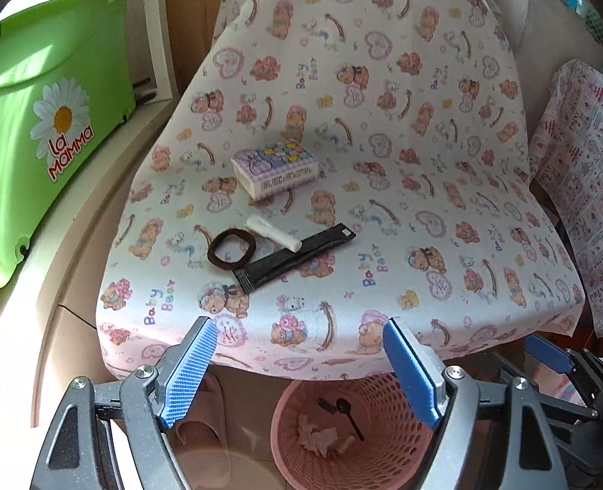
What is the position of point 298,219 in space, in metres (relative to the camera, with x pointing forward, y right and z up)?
(0.227, -0.003, 0.023)

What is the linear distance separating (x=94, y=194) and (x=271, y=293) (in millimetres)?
250

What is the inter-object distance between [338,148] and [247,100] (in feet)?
0.410

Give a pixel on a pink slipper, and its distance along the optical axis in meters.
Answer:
(205, 414), 0.401 meters

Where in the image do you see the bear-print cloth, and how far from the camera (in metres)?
[425, 182], 0.276 metres

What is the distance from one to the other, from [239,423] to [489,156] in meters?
0.711

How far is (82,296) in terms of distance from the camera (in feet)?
0.687

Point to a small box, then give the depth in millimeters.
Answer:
[276, 170], 226 millimeters

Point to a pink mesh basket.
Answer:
(387,472)

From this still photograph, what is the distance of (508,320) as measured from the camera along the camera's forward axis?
0.552 feet

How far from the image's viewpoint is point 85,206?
0.211m

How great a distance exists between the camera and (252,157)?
0.238m

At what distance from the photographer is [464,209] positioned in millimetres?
252

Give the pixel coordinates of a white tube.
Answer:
[273,234]

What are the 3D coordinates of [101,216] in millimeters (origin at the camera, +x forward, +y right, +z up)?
(248, -253, 39)

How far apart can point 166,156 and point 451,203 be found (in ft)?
1.124

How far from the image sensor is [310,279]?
0.190 metres

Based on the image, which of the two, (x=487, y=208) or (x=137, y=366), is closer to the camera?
(x=137, y=366)

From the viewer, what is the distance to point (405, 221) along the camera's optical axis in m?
0.233

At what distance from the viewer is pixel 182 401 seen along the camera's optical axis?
0.068m

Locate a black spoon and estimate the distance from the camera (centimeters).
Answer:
(350, 416), 46.3 centimeters

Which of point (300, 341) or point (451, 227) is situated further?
point (451, 227)

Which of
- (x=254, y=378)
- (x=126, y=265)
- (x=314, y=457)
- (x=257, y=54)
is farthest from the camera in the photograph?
(x=254, y=378)
